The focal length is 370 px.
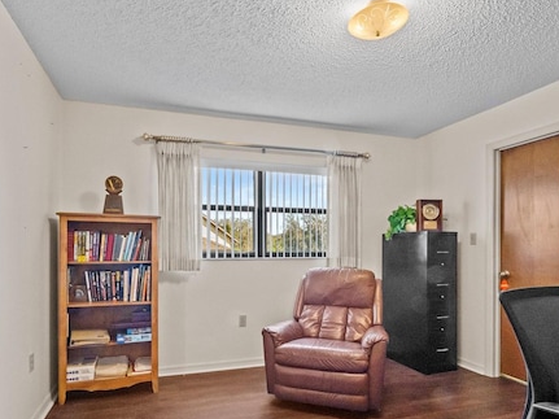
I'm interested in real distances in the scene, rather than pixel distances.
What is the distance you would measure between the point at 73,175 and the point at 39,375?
66.6 inches

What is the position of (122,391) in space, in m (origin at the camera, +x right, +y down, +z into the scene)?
(-1.30, 1.51, 2.91)

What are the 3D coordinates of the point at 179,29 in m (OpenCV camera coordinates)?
(-0.60, -1.06, 2.27)

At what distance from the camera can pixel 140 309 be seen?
3197 mm

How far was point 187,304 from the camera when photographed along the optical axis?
347cm

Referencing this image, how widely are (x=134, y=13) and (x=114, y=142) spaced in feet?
5.15

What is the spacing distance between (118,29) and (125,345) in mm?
2534

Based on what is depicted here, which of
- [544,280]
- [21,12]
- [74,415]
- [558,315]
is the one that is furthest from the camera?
[544,280]

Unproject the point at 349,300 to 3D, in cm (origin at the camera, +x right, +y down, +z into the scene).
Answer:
(59, 78, 316)

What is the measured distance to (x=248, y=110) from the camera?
11.9 feet

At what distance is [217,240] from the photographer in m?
3.69

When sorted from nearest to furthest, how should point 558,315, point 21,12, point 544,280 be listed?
point 558,315, point 21,12, point 544,280

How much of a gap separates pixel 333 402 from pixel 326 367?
244 mm

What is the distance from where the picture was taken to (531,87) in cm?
321

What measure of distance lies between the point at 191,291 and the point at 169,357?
643mm

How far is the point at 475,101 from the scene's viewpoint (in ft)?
11.5

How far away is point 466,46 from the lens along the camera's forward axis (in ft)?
8.28

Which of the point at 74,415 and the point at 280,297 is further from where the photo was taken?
the point at 280,297

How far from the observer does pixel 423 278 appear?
3.61m

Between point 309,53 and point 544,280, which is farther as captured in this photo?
point 544,280

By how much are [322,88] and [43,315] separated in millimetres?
2782

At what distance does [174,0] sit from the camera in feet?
6.60

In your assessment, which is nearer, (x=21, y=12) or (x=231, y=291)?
(x=21, y=12)
